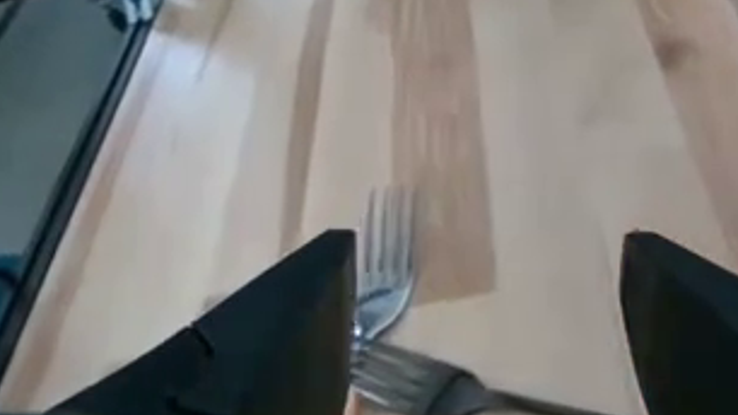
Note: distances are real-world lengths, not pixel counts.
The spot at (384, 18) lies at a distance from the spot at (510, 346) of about 249 mm.
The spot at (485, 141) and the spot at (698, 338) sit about 291 mm from each other.
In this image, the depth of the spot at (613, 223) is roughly 310 mm.
